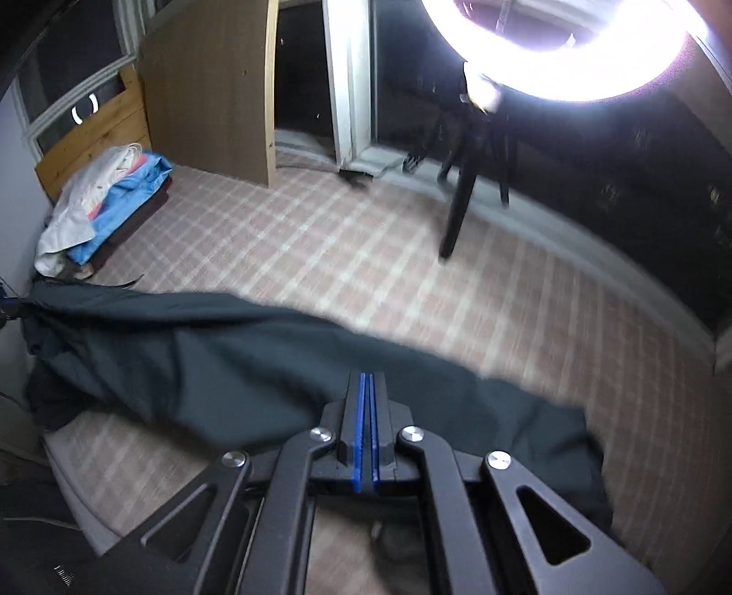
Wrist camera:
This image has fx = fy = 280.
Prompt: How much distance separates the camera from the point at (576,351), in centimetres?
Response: approx. 25.3 cm

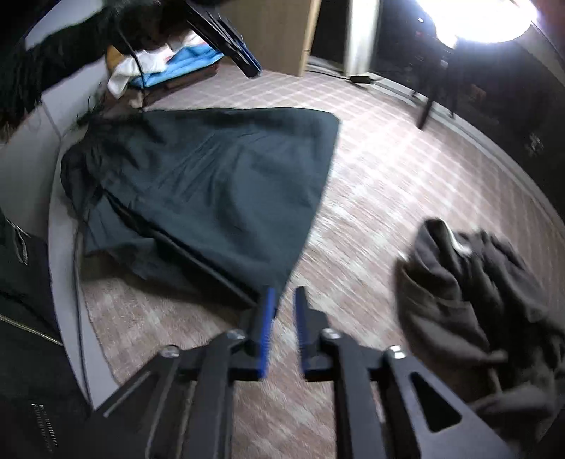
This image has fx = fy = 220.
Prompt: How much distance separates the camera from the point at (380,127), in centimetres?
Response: approx. 26.9 cm

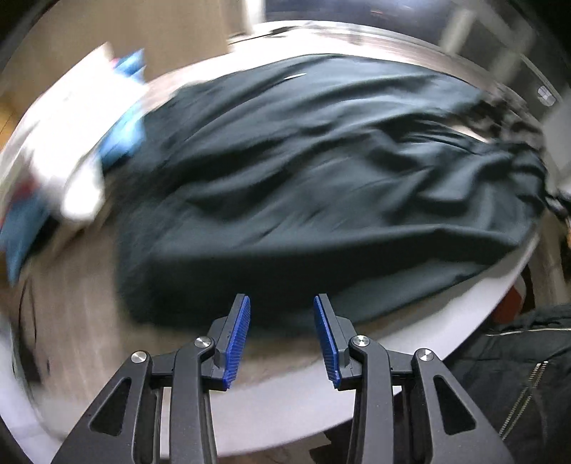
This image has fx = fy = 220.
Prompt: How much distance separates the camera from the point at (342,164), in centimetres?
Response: approx. 19.5 cm

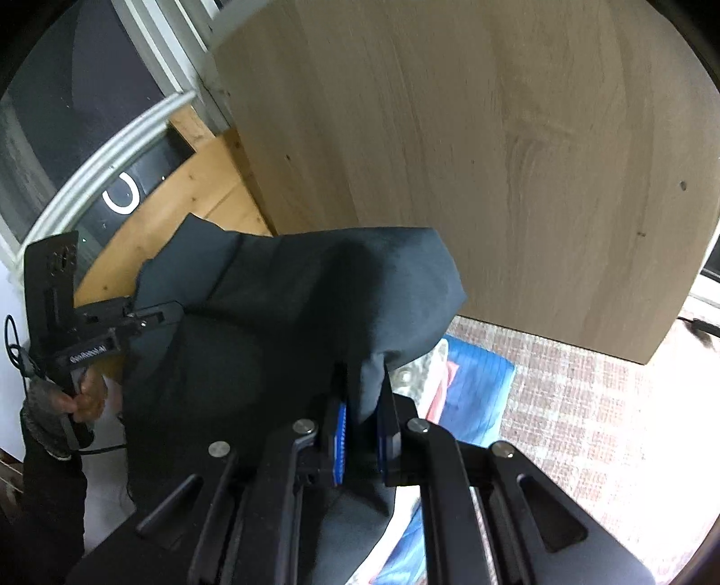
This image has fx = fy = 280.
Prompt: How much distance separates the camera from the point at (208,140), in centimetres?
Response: approx. 34.6 cm

